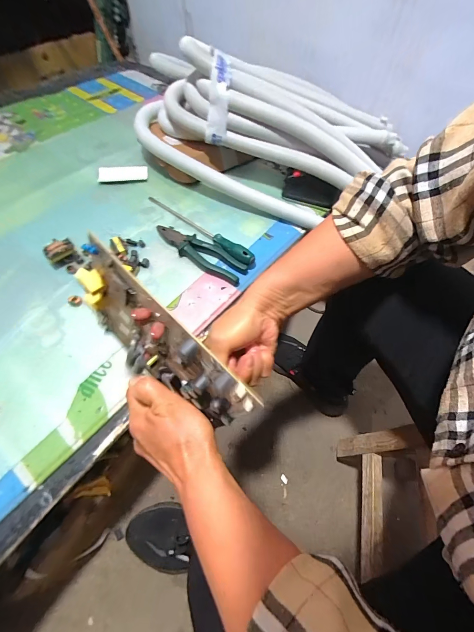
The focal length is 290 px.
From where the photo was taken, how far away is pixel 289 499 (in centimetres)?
61.8

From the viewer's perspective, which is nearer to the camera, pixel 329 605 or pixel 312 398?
pixel 329 605

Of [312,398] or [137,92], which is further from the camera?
[137,92]

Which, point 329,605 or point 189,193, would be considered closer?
point 329,605

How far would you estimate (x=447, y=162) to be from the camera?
24.9 cm

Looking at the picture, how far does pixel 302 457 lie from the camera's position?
65.7 centimetres

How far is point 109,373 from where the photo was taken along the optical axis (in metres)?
0.442

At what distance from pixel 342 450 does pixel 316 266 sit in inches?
19.17

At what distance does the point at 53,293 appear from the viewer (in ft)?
1.649

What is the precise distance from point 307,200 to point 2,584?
33.58 inches

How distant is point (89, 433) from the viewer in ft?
1.320

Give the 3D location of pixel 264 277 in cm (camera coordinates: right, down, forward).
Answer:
(3.1, -4.4, 32.9)

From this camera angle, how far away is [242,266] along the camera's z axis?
540 mm

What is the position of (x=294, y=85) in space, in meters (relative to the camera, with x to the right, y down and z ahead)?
(0.135, -0.540, 0.676)

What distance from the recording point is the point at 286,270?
322 mm

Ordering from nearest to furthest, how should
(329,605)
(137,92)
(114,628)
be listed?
(329,605) → (114,628) → (137,92)

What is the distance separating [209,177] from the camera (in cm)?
59.5

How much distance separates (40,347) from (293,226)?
51.8cm

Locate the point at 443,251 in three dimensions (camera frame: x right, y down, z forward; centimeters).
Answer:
(20.3, -6.3, 28.4)

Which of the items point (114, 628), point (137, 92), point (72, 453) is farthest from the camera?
point (137, 92)

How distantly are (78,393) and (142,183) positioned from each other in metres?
0.479

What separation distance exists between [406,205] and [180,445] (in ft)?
0.992

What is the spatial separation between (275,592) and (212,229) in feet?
1.766
